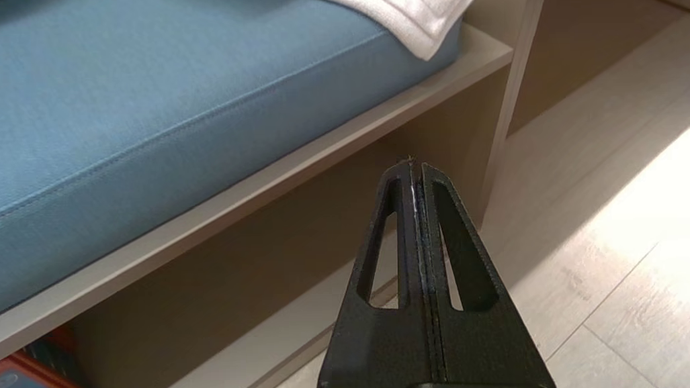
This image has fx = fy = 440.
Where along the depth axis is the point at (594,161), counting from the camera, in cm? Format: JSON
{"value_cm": 96.8}

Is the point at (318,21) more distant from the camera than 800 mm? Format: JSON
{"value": false}

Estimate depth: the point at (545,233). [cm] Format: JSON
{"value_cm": 85.8}

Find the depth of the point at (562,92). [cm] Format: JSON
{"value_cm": 112.2}

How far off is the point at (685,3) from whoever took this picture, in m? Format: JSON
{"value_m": 1.326}

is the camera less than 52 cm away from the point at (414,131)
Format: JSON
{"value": false}

